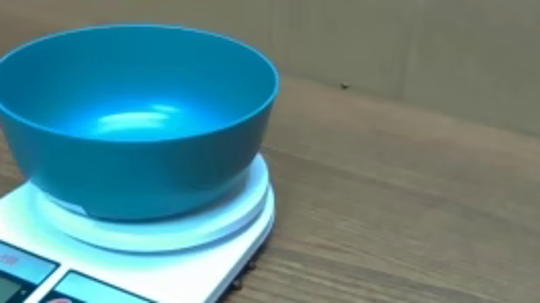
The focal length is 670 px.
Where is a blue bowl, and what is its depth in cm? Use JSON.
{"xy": [131, 103], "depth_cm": 45.9}
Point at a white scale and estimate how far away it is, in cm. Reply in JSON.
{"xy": [91, 293], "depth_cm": 34.0}
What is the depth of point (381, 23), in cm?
63.9
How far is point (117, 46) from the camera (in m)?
0.45
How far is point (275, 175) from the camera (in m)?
0.51
